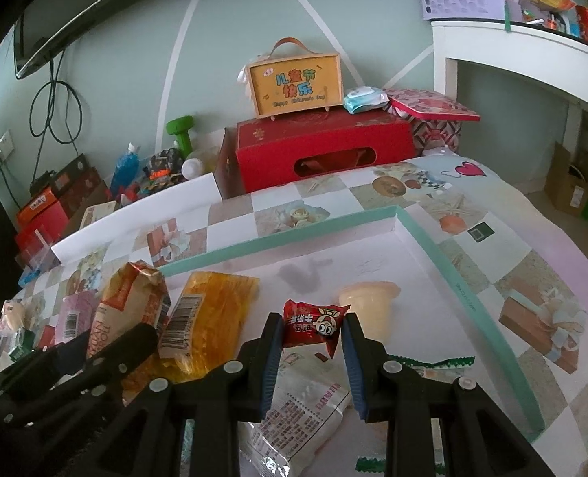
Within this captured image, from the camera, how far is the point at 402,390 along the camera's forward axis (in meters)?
0.059

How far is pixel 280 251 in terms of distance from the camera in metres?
0.236

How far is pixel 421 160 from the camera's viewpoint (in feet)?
1.157

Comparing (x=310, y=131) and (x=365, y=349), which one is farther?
(x=310, y=131)

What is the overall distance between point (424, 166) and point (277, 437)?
379 millimetres

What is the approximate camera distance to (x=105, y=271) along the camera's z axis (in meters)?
0.282

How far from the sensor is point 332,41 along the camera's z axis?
49.1 cm

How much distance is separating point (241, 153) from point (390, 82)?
50.4cm

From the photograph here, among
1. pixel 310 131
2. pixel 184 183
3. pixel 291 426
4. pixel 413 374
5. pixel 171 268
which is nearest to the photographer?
pixel 413 374

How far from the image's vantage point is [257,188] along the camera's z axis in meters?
0.421

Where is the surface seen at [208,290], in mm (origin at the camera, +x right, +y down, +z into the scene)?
(-61, 36, 168)

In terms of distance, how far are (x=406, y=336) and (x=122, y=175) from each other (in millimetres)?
681

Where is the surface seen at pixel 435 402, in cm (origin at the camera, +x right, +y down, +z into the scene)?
(4.3, 5.0, 5.5)

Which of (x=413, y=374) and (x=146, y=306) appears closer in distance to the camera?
(x=413, y=374)

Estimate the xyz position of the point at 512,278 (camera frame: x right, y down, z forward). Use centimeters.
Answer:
(19.0, 3.2, 15.6)

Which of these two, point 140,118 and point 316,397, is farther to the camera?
point 140,118

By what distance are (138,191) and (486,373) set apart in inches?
25.89

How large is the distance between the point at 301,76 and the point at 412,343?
1.758 feet

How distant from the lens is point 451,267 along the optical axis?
163 mm

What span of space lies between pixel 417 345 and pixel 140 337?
0.581ft

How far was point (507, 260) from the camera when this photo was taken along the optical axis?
16.7 cm

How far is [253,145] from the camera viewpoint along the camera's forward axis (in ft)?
1.321

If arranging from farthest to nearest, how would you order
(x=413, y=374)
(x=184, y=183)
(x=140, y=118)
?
1. (x=140, y=118)
2. (x=184, y=183)
3. (x=413, y=374)
